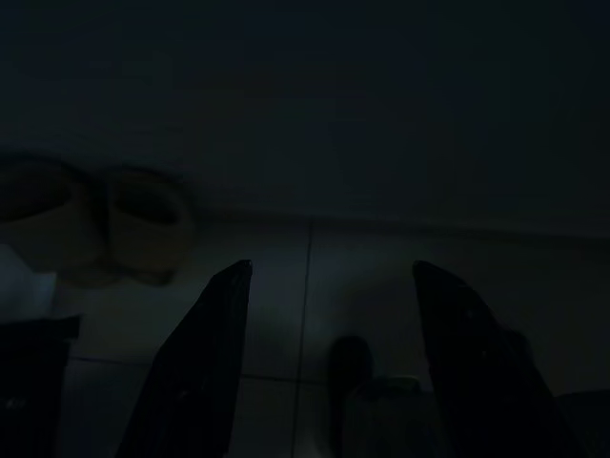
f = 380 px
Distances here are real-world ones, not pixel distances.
distance from the spot at 317,267 to the spot at 291,417 is roughly 0.25 meters
Looking through the camera, the spot at 106,197 is about 0.49 meters away.
The distance from the camera to the spot at 317,267 comes out to 0.66 meters.
In this photo, of the spot at 175,179 and the spot at 324,403, the more distant one is the spot at 324,403.
distance from the spot at 304,401 to the spot at 106,197 is roughly 0.43 meters
The spot at 291,417 appears at a camera distance of 0.61 meters.
The vector from the spot at 324,403 to the spot at 175,179 has a length of 0.42 meters.
